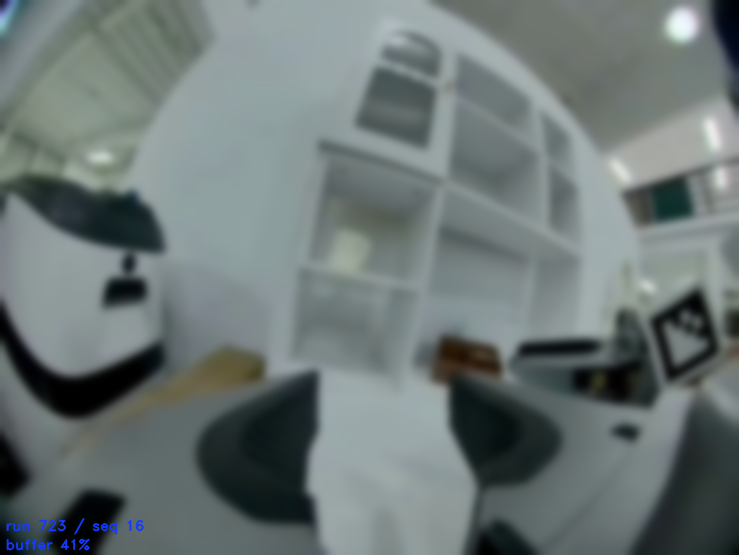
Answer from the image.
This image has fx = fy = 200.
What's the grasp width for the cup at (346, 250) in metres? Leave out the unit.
0.081
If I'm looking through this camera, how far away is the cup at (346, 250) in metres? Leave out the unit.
0.454
